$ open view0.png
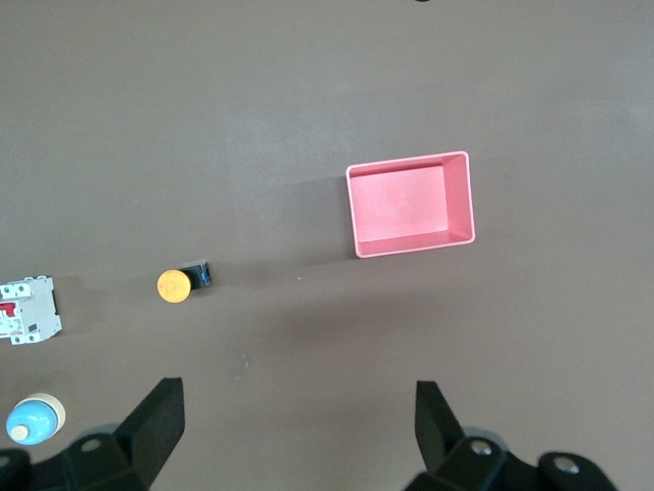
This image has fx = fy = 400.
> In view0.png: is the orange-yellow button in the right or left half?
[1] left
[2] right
[1] left
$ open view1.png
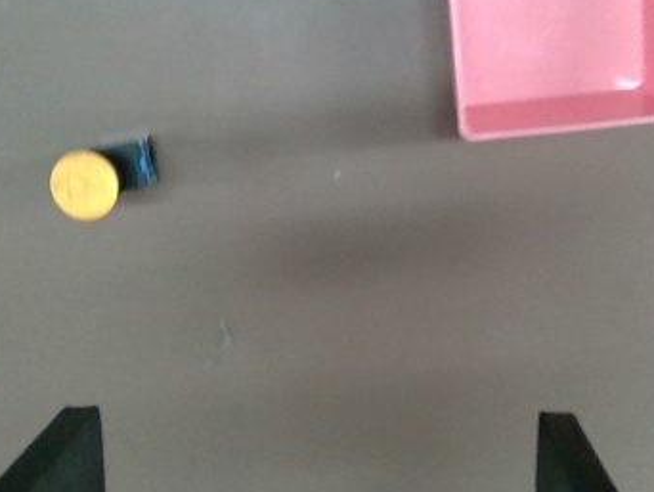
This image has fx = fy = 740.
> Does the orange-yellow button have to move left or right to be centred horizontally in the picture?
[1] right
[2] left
[1] right
